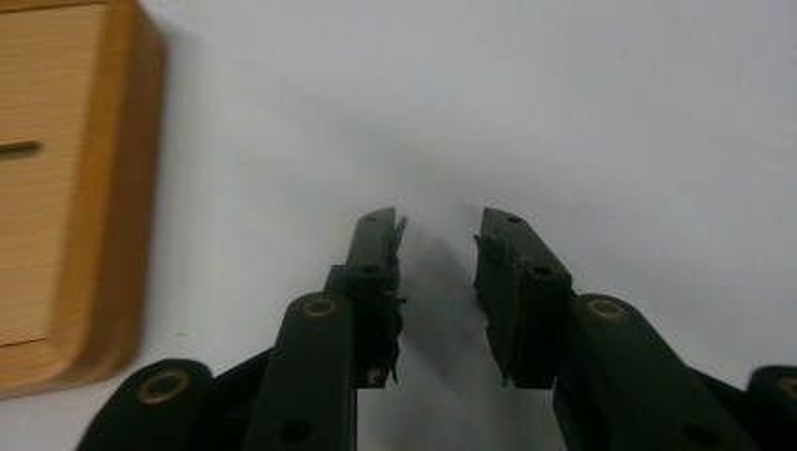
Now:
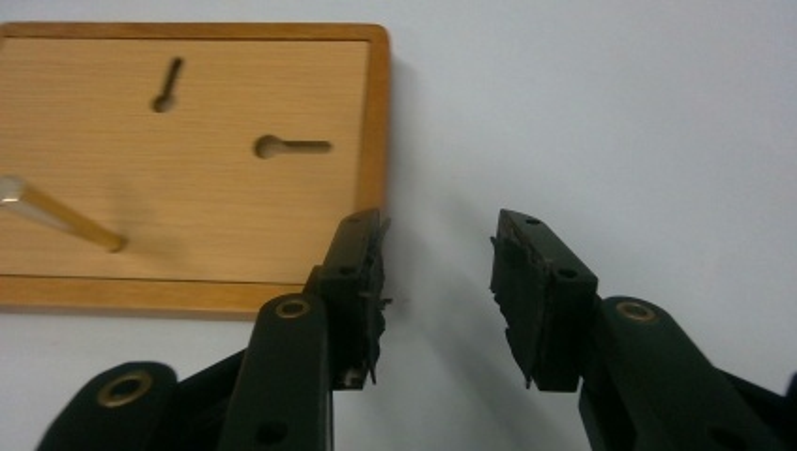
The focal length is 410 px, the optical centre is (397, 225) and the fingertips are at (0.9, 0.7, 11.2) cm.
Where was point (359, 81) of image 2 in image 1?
[87, 56]
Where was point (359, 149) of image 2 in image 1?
[80, 145]
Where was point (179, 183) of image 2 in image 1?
out of view
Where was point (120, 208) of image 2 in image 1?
out of view
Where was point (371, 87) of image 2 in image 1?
[102, 61]
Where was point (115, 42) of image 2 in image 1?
out of view
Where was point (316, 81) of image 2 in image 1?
[26, 63]
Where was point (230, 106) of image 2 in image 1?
out of view
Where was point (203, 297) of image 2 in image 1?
out of view
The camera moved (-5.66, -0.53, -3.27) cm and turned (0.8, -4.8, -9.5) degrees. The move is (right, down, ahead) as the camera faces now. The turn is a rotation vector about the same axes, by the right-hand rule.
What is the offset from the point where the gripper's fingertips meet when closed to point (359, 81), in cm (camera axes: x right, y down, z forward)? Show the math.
In image 1: (87, 56)
Lens distortion: small
Corrected for the turn = (87, 56) rotated by (-0.8, 4.8, 9.5) degrees = (168, 28)
Parallax in x = 168 - 359 = -191 px
Pixels from centre = 168 - 397 = -229 px
Depth = (focal length · move right - pixels from centre · move ahead) / parallax = (410 · (-5.66) - (-229) · (-3.27)) / (-191) = (-2320.6 - 748.83) / (-191) = -3069.43 / (-191) = 16.1 cm
Right of the camera = (x - centre x) · depth / focal length = (359 - 397) · 16.1 / 410 = -1.5 cm
Down from the camera = (y - centre y) · depth / focal length = (81 - 225) · 16.1 / 410 = -5.7 cm
From the fingertips = (right, down, depth) - fingertips = (-1.5, -5.7, 16.1) - (0.9, 0.7, 11.2) = (-2.4, -6.4, 4.9) cm
Between the fingers? no
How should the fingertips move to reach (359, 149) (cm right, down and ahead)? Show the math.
In image 1: (80, 145)
Lens distortion: small
Corrected for the turn = (80, 145) rotated by (-0.8, 4.8, 9.5) degrees = (148, 110)
Parallax in x = 148 - 359 = -211 px
Pixels from centre = 148 - 397 = -249 px
Depth = (focal length · move right - pixels from centre · move ahead) / parallax = (410 · (-5.66) - (-249) · (-3.27)) / (-211) = (-2320.6 - 814.23) / (-211) = -3134.83 / (-211) = 14.9 cm
Right of the camera = (x - centre x) · depth / focal length = (359 - 397) · 14.9 / 410 = -1.4 cm
Down from the camera = (y - centre y) · depth / focal length = (149 - 225) · 14.9 / 410 = -2.8 cm
From the fingertips = (right, down, depth) - fingertips = (-1.4, -2.8, 14.9) - (0.9, 0.7, 11.2) = (-2.3, -3.5, 3.7) cm
Between the fingers? no
